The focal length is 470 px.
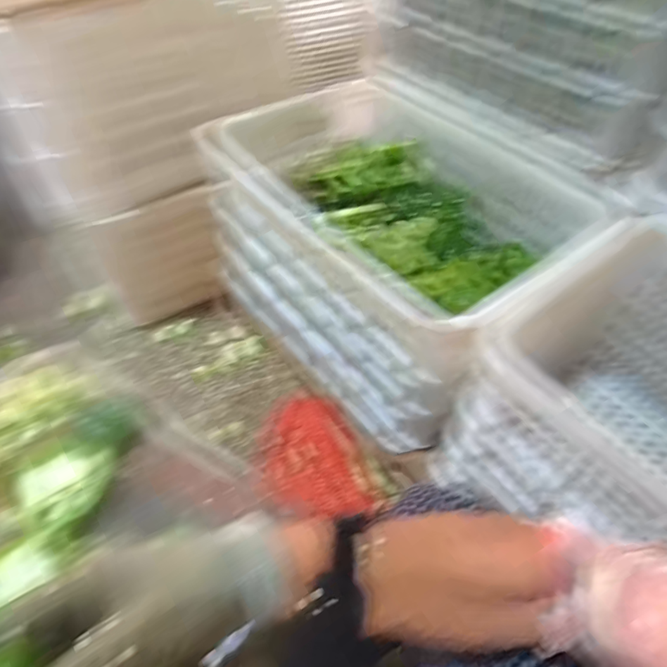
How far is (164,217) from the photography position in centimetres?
85.3

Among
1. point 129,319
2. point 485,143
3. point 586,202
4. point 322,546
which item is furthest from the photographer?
point 129,319

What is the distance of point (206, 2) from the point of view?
29.33 inches

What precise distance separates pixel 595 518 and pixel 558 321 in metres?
0.391

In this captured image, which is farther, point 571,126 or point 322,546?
point 571,126

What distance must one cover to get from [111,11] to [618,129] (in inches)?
30.25

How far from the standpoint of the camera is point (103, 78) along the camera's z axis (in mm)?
776

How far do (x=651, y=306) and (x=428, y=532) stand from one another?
0.581 meters

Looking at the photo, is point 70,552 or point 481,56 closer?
point 70,552

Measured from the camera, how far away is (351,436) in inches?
32.44

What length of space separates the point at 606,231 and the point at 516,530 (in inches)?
21.11

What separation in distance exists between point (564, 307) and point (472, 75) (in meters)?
0.409

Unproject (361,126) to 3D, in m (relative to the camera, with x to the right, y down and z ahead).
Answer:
(0.054, -0.389, 0.887)

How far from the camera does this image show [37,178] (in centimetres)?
77.8

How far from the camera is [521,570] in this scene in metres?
0.276

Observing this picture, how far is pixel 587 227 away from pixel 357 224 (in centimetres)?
34.2

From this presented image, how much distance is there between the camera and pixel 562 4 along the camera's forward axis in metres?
0.622

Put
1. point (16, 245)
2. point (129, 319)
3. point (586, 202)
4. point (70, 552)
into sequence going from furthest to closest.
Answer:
point (16, 245) → point (129, 319) → point (586, 202) → point (70, 552)

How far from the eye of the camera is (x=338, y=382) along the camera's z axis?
74.0 centimetres

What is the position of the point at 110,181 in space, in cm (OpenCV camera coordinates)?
(-39.1, -26.7, 82.6)

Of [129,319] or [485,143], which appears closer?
[485,143]

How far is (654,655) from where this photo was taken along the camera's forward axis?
0.221 m

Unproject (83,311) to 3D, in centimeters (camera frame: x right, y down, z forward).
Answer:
(-54.4, -4.8, 102.7)
